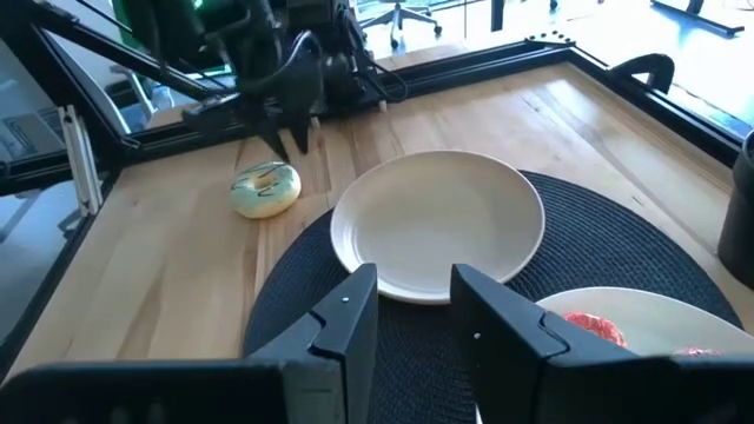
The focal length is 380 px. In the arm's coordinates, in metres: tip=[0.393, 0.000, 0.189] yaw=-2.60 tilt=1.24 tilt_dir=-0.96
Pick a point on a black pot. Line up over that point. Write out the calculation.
Black pot: pixel (736, 237)
Going straight down, the gripper lands: below the image
Offset right in the image ≈ 0.231 m
Offset up in the image ≈ 0.138 m
Image right, in the arm's axes = (cos(yaw), sin(yaw)) = (cos(-2.60), sin(-2.60)) = (-0.857, -0.516)
Image up, in the arm's axes = (-sin(yaw), cos(yaw)) = (0.516, -0.857)
Move = offset right · image right + offset up · image up = 0.231 · (-0.857, -0.516) + 0.138 · (0.516, -0.857) = (-0.127, -0.237) m
New position = tip + move = (0.393, 0.000) + (-0.127, -0.237) = (0.266, -0.237) m
Distance to move = √((-0.127)² + (-0.237)²) = 0.269 m
Lined up before moving (within 0.02 m)? 0.269 ≥ 0.02, so no
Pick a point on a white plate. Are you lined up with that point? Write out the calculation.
White plate: pixel (441, 210)
Going straight down, the gripper lands: below the image
Offset right in the image ≈ 0.017 m
Offset up in the image ≈ 0.237 m
Image right, in the arm's axes = (cos(yaw), sin(yaw)) = (cos(-2.60), sin(-2.60)) = (-0.857, -0.516)
Image up, in the arm's axes = (-sin(yaw), cos(yaw)) = (0.516, -0.857)
Move = offset right · image right + offset up · image up = 0.017 · (-0.857, -0.516) + 0.237 · (0.516, -0.857) = (0.108, -0.212) m
New position = tip + move = (0.393, 0.000) + (0.108, -0.212) = (0.501, -0.212) m
Distance to move = √(0.108² + (-0.212)²) = 0.238 m
Lined up (within 0.02 m)? 0.238 ≥ 0.02, so no
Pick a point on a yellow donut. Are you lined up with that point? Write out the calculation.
Yellow donut: pixel (265, 189)
Going straight down, the gripper lands: below the image
Offset right in the image ≈ -0.179 m
Offset up in the image ≈ 0.287 m
Image right, in the arm's axes = (cos(yaw), sin(yaw)) = (cos(-2.60), sin(-2.60)) = (-0.857, -0.516)
Image up, in the arm's axes = (-sin(yaw), cos(yaw)) = (0.516, -0.857)
Move = offset right · image right + offset up · image up = -0.179 · (-0.857, -0.516) + 0.287 · (0.516, -0.857) = (0.301, -0.154) m
New position = tip + move = (0.393, 0.000) + (0.301, -0.154) = (0.694, -0.154) m
Distance to move = √(0.301² + (-0.154)²) = 0.338 m
Lined up (within 0.02 m)? 0.338 ≥ 0.02, so no
